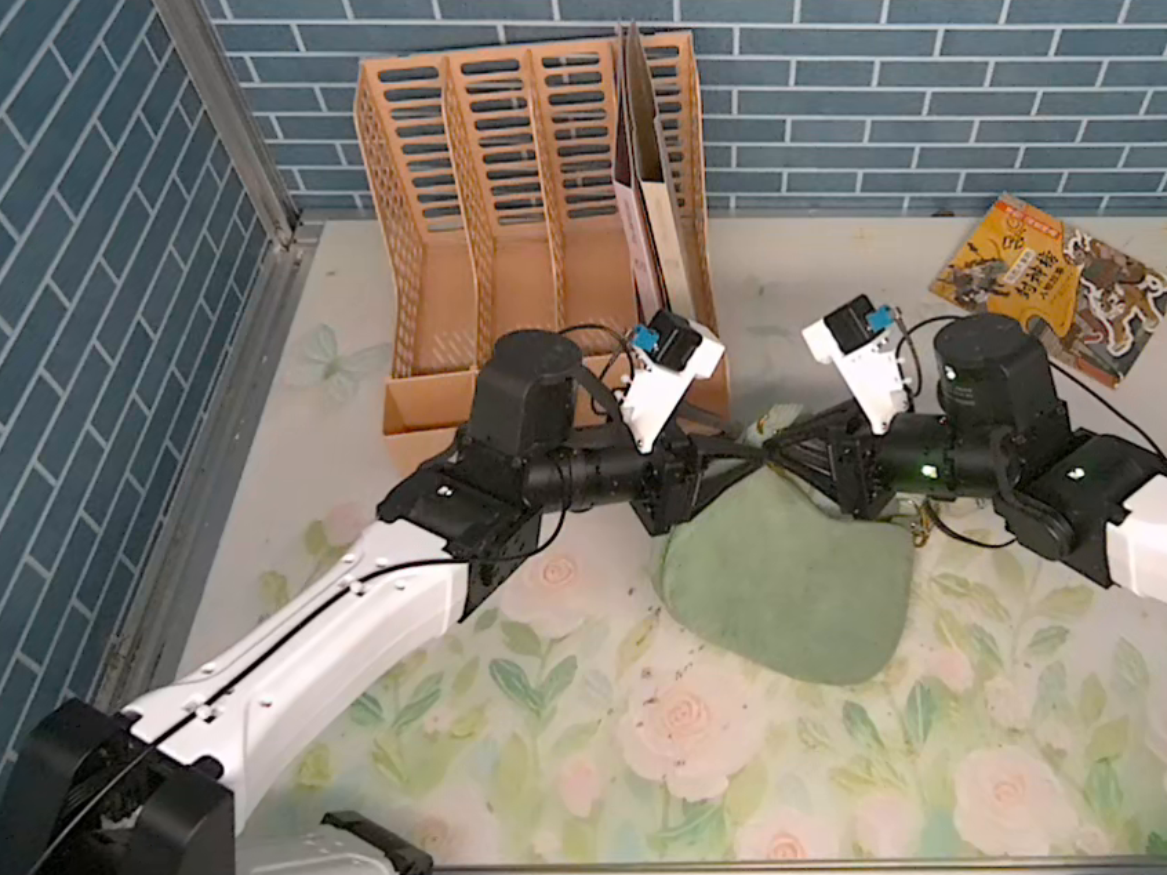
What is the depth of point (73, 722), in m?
0.43
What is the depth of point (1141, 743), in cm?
85.0
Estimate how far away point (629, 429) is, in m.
0.71
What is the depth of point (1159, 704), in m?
0.87
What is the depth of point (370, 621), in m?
0.52
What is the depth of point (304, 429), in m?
1.05
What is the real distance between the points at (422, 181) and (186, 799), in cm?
79.7
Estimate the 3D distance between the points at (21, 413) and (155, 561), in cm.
25.3
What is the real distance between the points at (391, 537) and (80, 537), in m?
0.49
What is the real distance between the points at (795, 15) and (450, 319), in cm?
49.8
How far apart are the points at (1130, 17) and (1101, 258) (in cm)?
26.8
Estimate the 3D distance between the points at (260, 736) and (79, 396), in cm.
57.3
